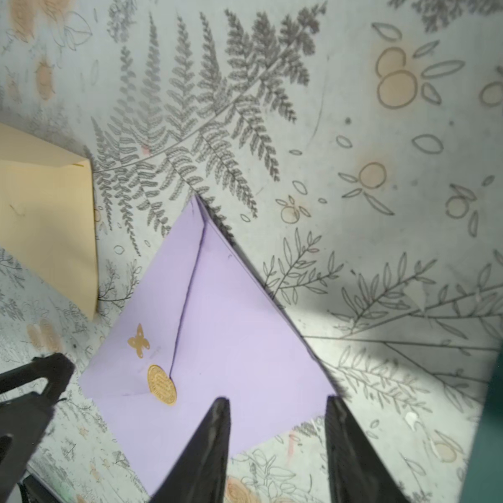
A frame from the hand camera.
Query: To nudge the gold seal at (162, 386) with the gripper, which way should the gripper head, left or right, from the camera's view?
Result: left
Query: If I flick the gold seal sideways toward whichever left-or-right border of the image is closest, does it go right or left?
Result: left
